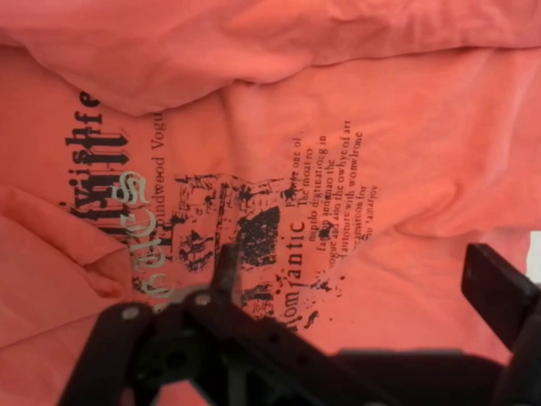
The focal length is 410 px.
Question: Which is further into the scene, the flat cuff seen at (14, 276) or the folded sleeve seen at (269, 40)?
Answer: the flat cuff

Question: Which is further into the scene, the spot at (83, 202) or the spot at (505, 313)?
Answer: the spot at (83, 202)

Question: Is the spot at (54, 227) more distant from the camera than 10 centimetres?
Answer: yes

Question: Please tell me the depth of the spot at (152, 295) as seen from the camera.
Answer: 32.2 centimetres

